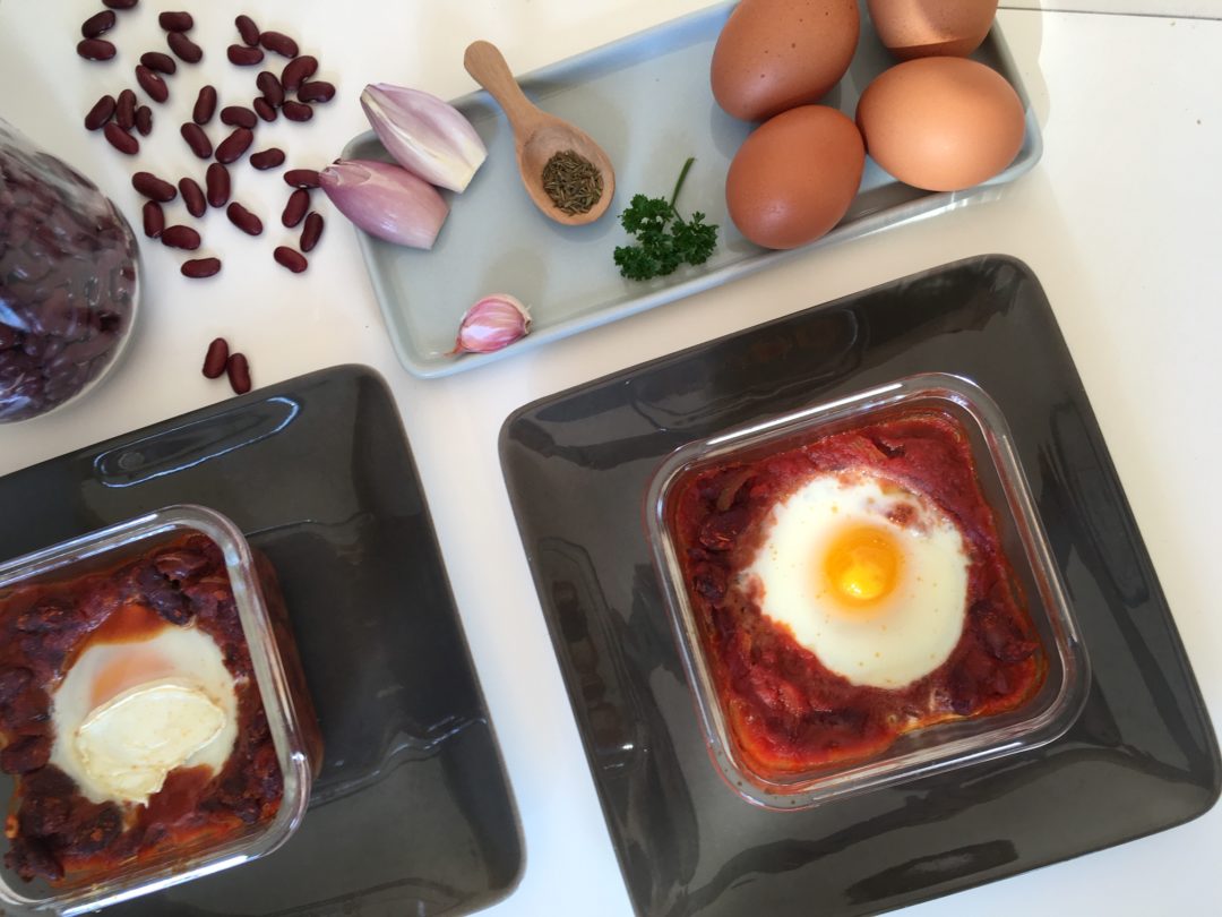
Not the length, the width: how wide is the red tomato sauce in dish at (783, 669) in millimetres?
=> 121 millimeters
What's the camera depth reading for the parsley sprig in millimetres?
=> 407 millimeters
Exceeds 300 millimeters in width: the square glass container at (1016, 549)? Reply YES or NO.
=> NO
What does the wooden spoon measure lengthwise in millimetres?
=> 78 millimeters
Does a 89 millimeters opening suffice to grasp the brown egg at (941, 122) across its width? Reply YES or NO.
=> YES
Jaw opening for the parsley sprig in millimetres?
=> 34 millimeters
